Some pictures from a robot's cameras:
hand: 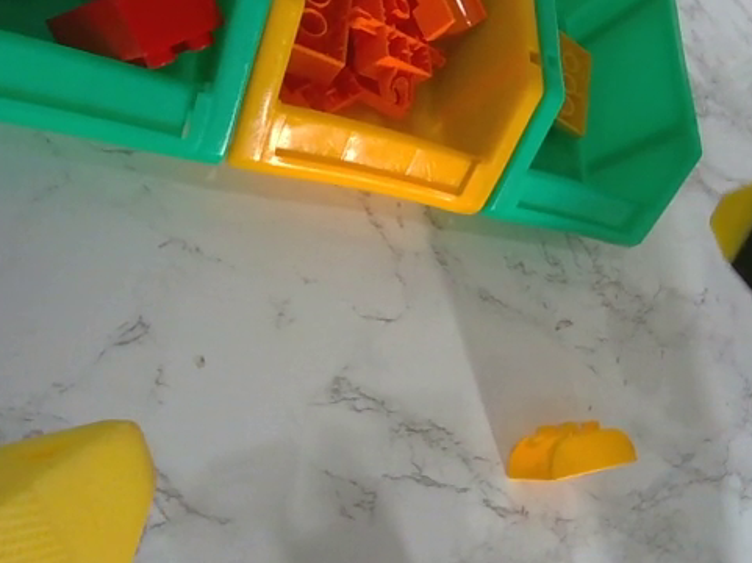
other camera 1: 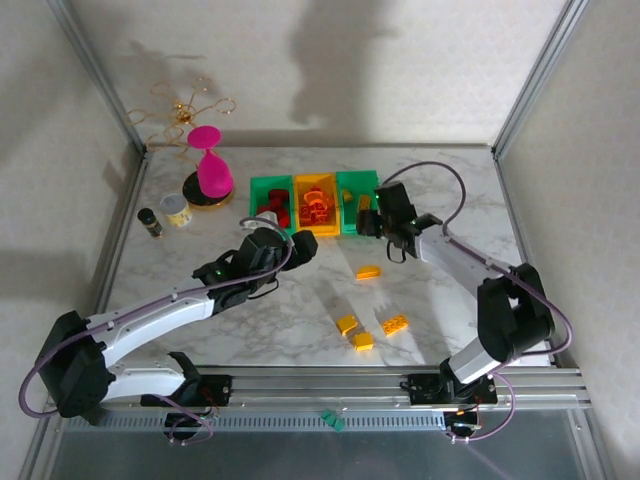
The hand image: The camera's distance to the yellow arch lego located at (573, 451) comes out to 29.4cm.
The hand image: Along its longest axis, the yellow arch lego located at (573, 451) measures 6.6cm.
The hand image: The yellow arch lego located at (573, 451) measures 2.8cm across.
